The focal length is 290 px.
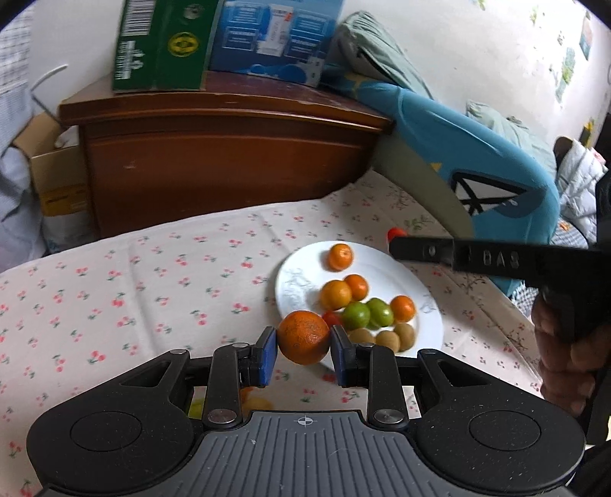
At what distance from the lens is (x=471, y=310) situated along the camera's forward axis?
34.5 centimetres

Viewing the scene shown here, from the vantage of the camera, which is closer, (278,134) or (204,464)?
(204,464)

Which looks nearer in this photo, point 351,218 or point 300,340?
point 300,340

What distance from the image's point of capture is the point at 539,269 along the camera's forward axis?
0.318 ft

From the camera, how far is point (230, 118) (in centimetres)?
32.6

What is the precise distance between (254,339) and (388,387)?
0.206 meters

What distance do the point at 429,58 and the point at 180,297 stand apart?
103.5cm

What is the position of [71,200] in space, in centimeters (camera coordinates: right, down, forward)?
(-44.3, -12.0, 39.2)

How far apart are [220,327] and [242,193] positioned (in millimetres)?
233

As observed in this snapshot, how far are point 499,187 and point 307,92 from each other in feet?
1.122

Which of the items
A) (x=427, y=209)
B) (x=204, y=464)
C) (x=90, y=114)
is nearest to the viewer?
(x=204, y=464)

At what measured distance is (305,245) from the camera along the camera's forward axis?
38.8cm

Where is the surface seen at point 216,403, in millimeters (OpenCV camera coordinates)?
(-23, 36, 65)

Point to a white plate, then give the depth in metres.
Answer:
(382, 268), 0.382 metres

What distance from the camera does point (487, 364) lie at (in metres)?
0.303

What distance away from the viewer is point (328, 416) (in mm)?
61

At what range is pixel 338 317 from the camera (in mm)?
284

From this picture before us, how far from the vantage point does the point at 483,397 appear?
0.199 feet

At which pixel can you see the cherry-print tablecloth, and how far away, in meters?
(153, 268), 0.286 meters

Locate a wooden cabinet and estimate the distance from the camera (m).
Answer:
(229,161), 0.374 m
